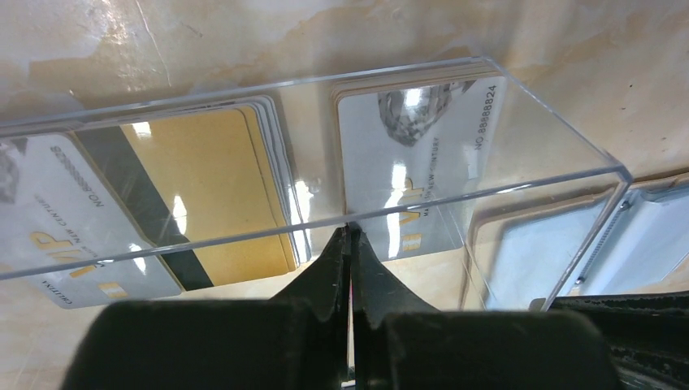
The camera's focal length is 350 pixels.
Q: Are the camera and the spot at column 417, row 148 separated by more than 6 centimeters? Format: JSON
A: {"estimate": true}
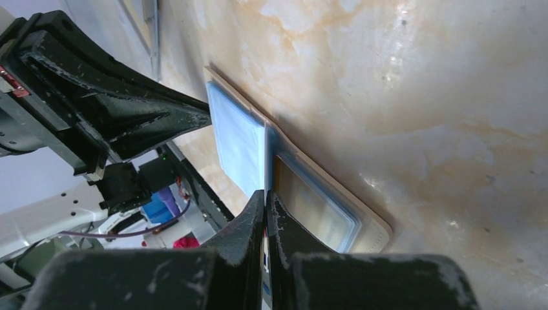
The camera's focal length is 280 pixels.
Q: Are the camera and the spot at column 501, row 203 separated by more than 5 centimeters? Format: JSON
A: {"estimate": true}
